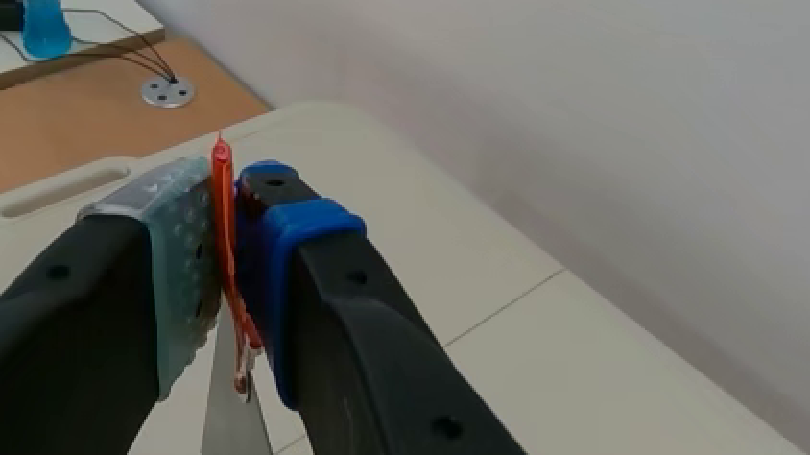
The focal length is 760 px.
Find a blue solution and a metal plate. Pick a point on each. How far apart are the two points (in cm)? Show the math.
Blue solution: at (47, 33), depth ~ 108.4 cm
Metal plate: at (166, 95), depth ~ 106.2 cm
Difference in the image plane ~ 19.9 cm
Depth difference = 108.4 - 106.2 = 2.2 cm
Total distance = sqrt(difference in the image plane**2 + depth difference**2) = sqrt(19.9**2 + 2.2**2) = 20.0 cm
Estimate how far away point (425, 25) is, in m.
0.78
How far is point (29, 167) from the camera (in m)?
0.93
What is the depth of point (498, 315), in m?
0.52
